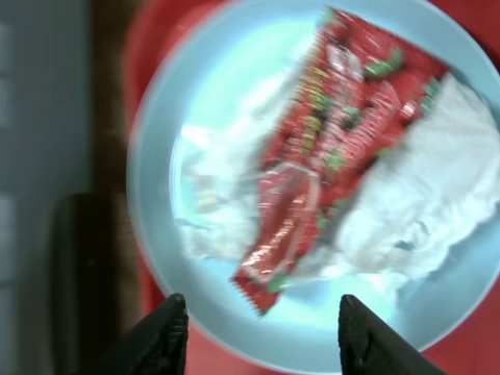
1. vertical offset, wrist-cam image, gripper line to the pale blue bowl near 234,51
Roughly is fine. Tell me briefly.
About 6 cm up.
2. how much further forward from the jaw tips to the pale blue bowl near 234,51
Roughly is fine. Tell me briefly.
Estimated 13 cm.
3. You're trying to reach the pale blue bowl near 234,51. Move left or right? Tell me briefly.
Left, I think.
